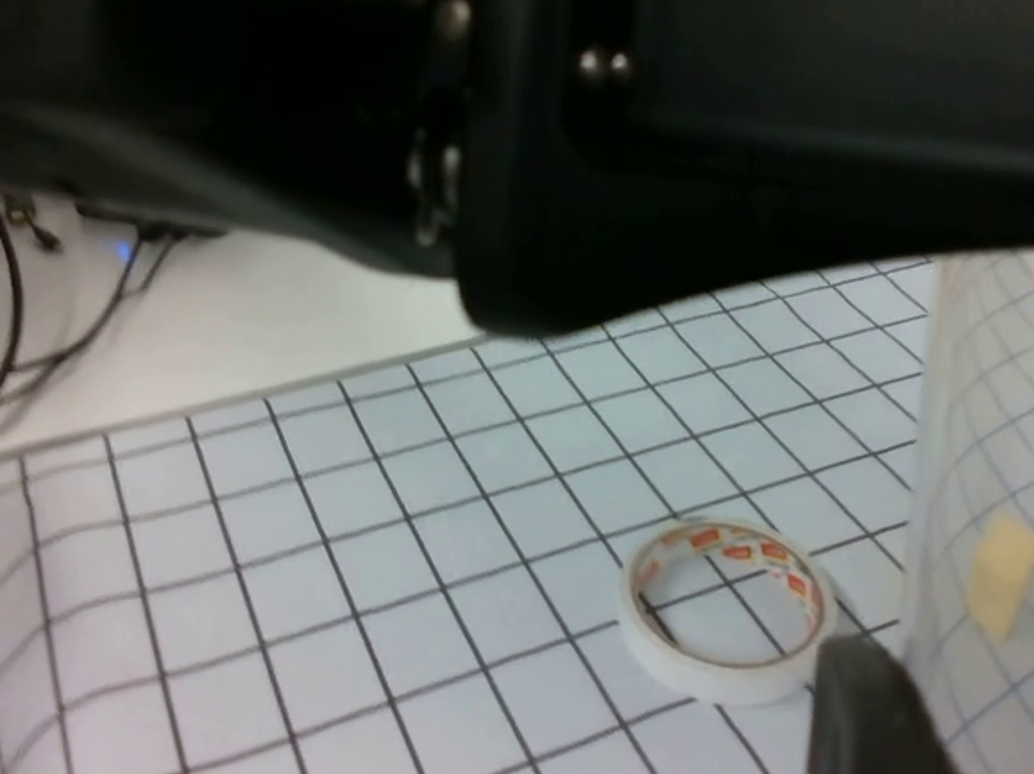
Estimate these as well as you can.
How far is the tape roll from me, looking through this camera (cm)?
43.4 cm
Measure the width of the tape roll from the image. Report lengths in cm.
8.9 cm
